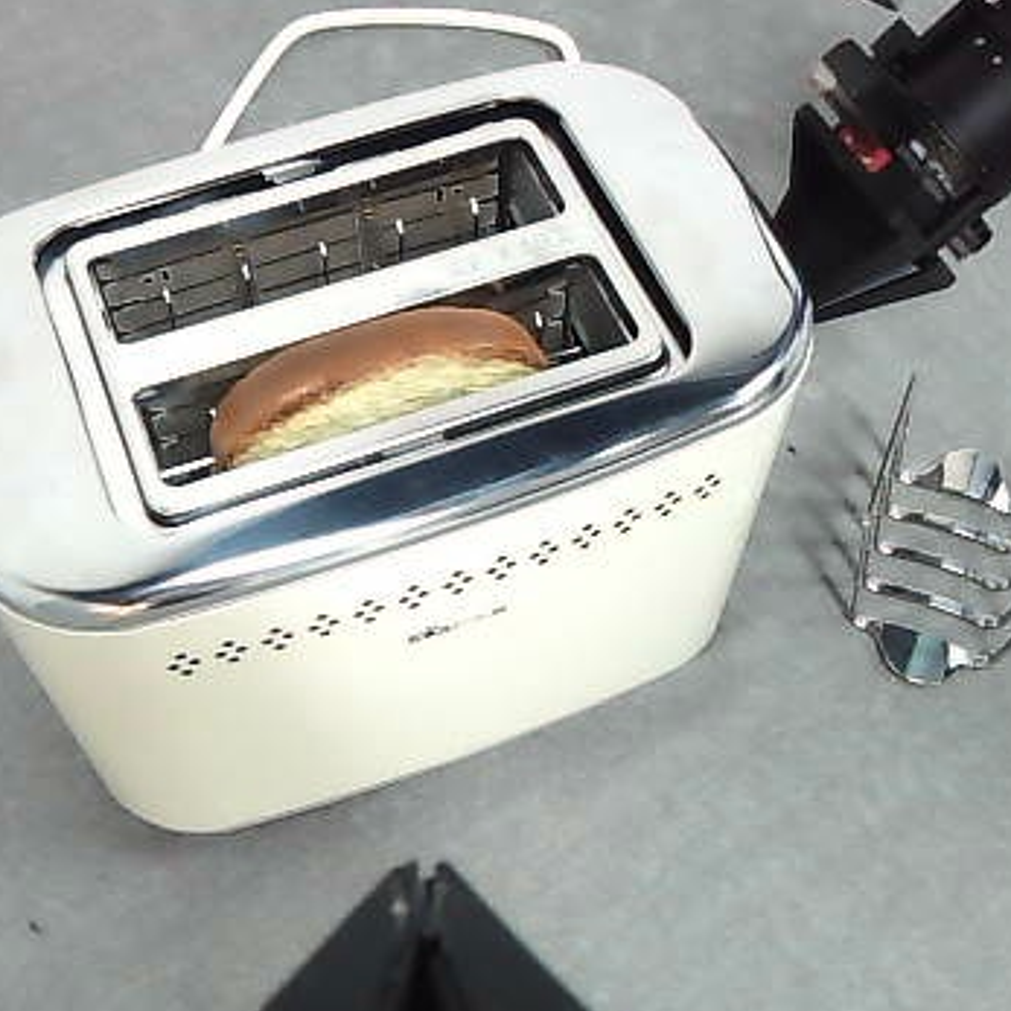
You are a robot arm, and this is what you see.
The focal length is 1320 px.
**Question:** With x increasing rightward, is the step dx from the image centre to the toaster positive?
**Answer:** no

**Question:** Does a rightward nudge carry the toaster toward the centre or away from the centre of the image?
**Answer:** toward the centre

